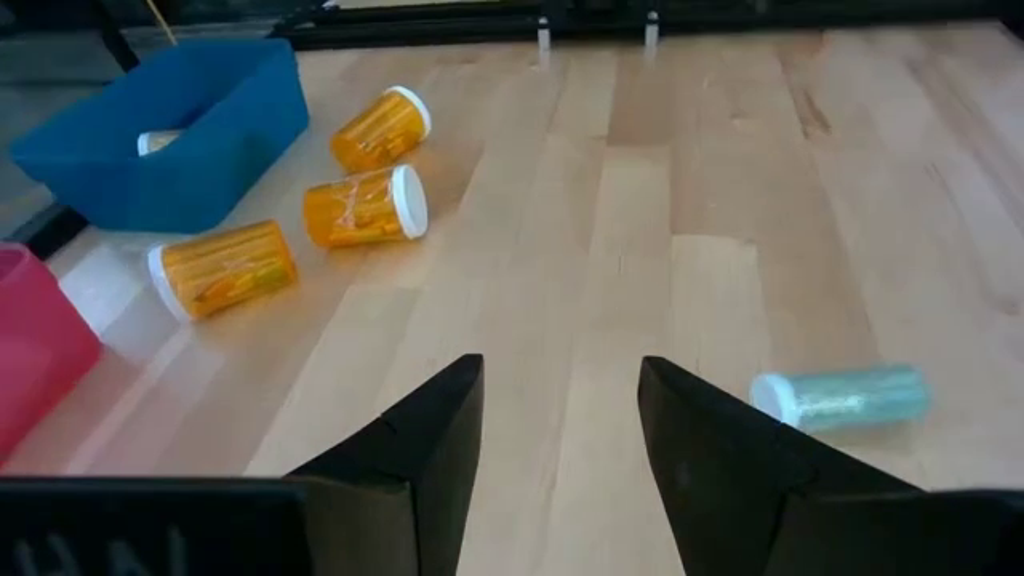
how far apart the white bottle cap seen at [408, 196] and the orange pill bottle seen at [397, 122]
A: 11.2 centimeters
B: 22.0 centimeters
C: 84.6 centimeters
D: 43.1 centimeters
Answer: A
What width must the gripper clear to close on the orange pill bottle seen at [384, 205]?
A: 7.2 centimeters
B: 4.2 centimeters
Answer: B
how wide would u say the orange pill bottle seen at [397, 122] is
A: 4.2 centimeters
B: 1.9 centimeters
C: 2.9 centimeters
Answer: A
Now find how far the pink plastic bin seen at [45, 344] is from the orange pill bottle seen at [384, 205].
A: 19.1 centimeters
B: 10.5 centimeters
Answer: A
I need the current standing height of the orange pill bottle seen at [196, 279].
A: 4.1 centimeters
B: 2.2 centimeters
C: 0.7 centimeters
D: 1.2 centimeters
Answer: A
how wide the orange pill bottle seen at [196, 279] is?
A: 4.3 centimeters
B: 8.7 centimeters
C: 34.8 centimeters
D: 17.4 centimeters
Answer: A
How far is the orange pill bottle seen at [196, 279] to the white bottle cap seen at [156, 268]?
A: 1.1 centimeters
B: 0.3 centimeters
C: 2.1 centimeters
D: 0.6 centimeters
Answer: C
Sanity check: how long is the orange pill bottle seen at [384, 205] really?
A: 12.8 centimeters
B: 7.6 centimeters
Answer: B
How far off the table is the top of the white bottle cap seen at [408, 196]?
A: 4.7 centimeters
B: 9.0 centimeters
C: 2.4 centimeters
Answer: A
